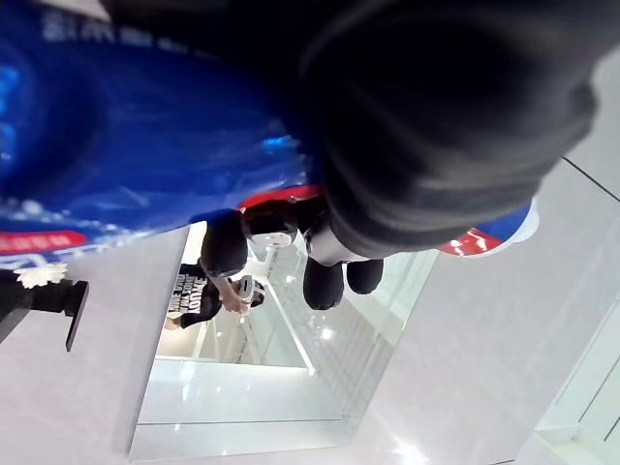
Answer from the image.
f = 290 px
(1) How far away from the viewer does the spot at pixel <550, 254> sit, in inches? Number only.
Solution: 37.7
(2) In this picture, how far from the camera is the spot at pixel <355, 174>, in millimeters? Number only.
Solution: 72
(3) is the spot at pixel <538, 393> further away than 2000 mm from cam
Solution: No
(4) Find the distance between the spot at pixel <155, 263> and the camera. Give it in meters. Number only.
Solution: 0.490
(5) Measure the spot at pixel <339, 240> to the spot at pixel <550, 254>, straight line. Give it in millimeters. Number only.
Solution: 1139
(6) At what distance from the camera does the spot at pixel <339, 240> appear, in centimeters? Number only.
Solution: 9.9
